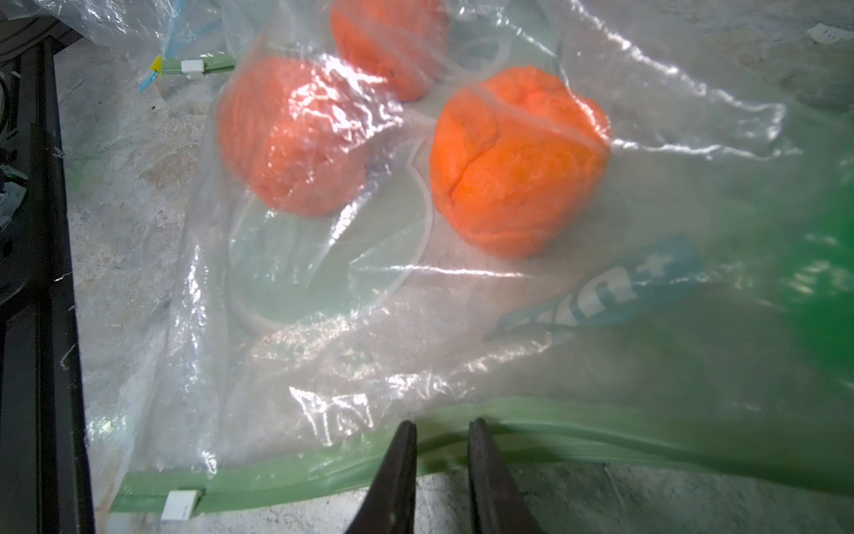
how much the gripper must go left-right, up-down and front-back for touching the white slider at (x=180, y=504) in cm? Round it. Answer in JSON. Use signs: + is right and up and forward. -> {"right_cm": -10, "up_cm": -4, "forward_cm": 0}
